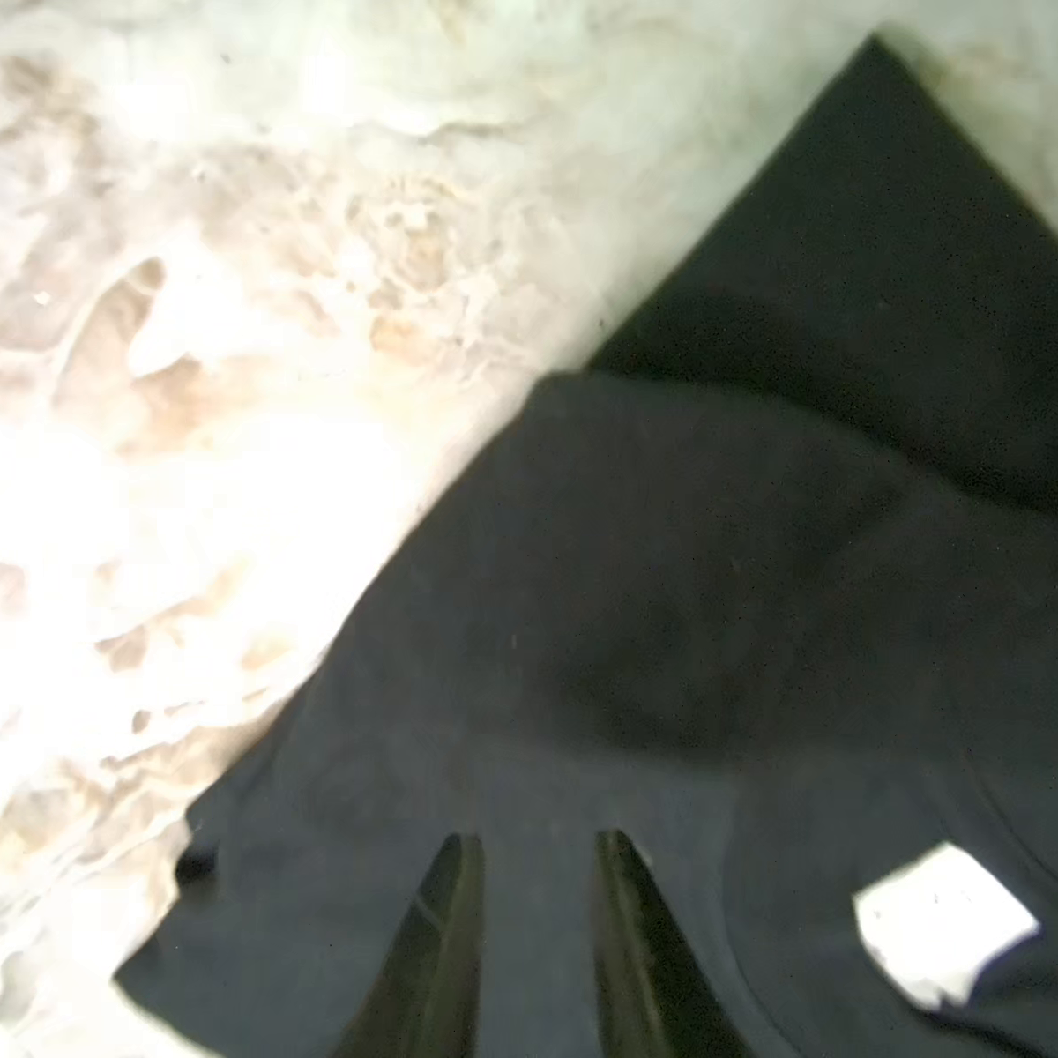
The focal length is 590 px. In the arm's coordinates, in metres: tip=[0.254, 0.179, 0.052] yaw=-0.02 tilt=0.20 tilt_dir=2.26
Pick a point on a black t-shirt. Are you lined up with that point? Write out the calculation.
Black t-shirt: at (854, 582)
Spot straight below the gripper: (563, 732)
Error right in the image ≈ 0.053 m
Error up in the image ≈ 0.035 m
Image right, in the arm's axes = (cos(yaw), sin(yaw)) = (cos(-0.02), sin(-0.02)) = (1.000, -0.020)
Image up, in the arm's axes = (-sin(yaw), cos(yaw)) = (0.020, 1.000)
Move = error right · image right + error up · image up = 0.053 · (1.000, -0.020) + 0.035 · (0.020, 1.000) = (0.054, 0.034) m
New position = tip + move = (0.254, 0.179) + (0.054, 0.034) = (0.308, 0.213) m
Length of the move = √(0.054² + 0.034²) = 0.064 m
Lined up (within 0.02 m)? 0.064 ≥ 0.02, so no
